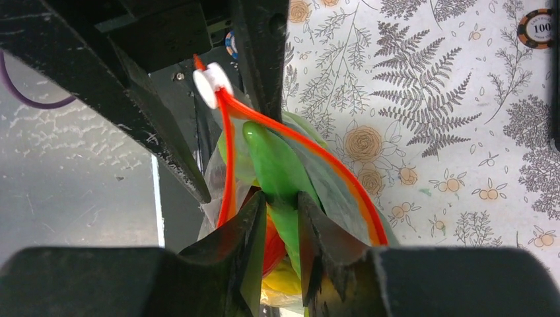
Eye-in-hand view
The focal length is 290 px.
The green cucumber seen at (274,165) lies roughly 0.9 in from the fingertips.
